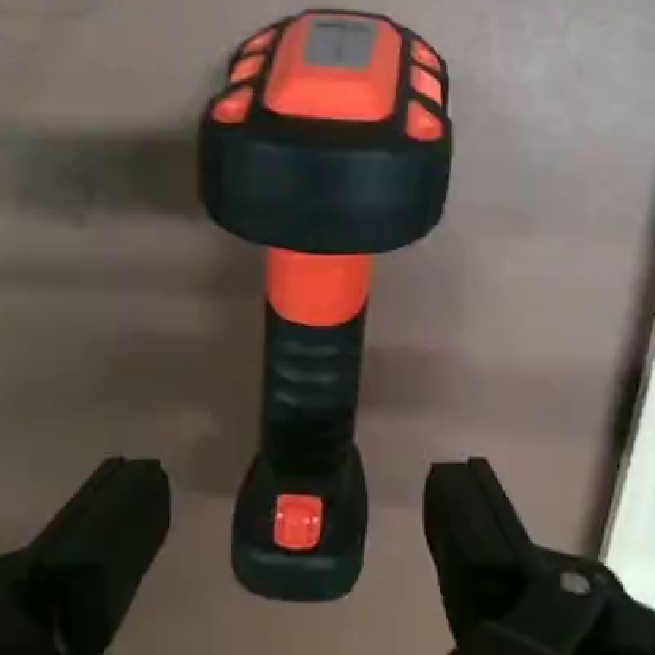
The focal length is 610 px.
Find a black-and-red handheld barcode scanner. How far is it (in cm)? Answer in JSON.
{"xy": [326, 136], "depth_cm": 14.8}
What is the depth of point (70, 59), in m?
0.23
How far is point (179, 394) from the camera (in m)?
0.26
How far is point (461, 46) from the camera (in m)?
0.22
